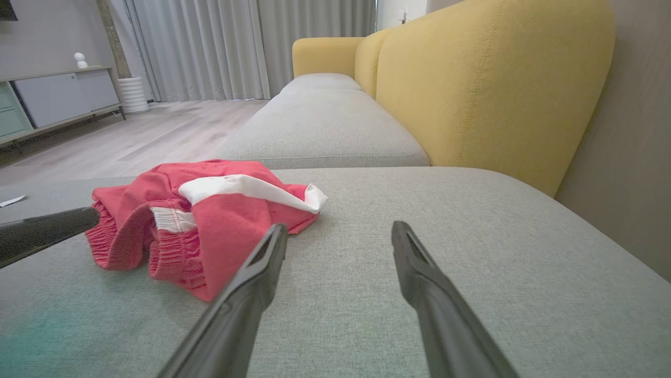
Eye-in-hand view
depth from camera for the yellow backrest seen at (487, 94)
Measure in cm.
52.3 cm
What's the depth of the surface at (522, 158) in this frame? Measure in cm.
58.0 cm
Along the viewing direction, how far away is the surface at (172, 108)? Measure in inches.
116.1 in
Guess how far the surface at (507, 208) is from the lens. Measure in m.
0.340 m
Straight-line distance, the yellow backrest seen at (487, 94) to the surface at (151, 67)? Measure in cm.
406.5 cm
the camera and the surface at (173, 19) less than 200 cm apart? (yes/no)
no
